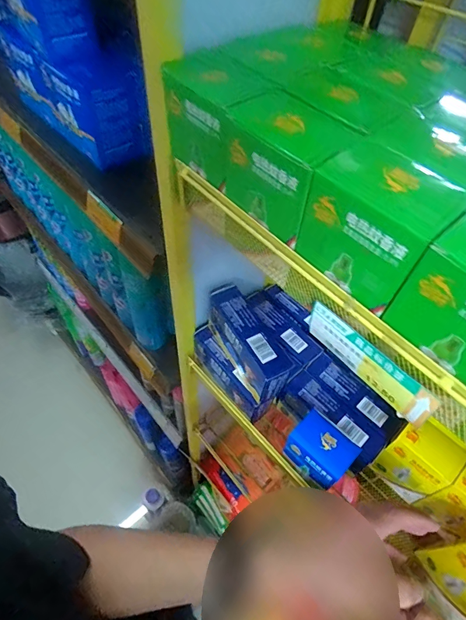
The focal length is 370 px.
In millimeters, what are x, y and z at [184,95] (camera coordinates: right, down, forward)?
(-32, -140, 244)

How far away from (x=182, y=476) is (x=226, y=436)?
40.0 centimetres

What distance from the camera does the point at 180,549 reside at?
0.385 m

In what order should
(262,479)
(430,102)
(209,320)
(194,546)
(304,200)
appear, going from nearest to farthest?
(304,200), (430,102), (194,546), (209,320), (262,479)

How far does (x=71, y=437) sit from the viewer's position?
59.29 inches

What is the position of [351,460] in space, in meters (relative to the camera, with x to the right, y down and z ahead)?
(0.126, 0.160, 0.398)

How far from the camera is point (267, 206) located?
0.234m

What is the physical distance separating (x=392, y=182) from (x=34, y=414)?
1.519m

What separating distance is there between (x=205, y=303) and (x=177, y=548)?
0.282 meters

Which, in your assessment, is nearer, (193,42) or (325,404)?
(193,42)

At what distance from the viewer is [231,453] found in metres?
0.999

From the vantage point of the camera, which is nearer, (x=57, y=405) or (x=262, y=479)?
(x=262, y=479)

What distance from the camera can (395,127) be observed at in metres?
0.210

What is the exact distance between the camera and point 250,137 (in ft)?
0.691

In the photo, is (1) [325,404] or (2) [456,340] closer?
(2) [456,340]

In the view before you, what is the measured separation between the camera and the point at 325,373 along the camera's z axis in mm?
492

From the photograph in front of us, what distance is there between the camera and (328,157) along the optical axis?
7.60 inches

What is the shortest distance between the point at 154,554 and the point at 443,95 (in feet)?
1.505

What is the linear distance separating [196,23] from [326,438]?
0.394 meters

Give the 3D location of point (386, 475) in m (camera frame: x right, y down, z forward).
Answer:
(0.192, 0.206, 0.464)

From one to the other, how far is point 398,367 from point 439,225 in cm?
8.0

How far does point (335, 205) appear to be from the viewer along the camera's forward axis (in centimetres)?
19.2

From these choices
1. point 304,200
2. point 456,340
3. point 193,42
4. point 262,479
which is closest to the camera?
point 456,340
